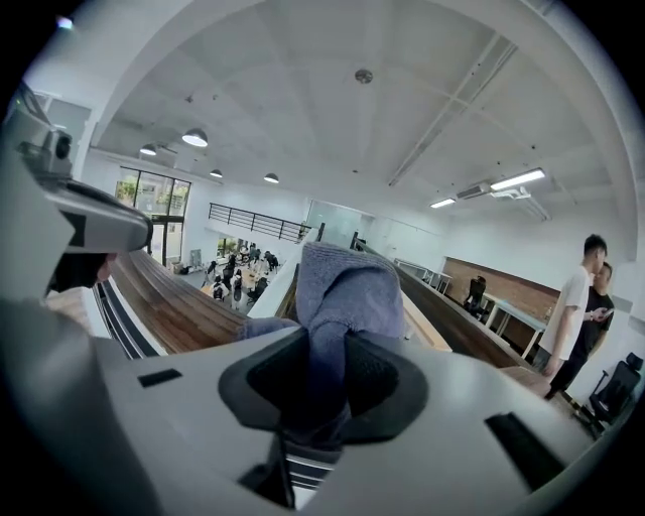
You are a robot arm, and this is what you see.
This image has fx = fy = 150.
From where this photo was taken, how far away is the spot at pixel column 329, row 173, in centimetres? Estimated at 570.1 centimetres.
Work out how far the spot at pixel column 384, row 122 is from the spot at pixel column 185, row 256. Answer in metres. My estimate is 9.837 metres.
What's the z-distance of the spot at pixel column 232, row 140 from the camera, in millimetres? I'd estimate 4220 millimetres.
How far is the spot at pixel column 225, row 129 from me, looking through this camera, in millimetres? Depth: 3543 millimetres.
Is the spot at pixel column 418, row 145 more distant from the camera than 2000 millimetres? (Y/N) Y.
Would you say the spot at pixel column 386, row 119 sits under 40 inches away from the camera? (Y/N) N.
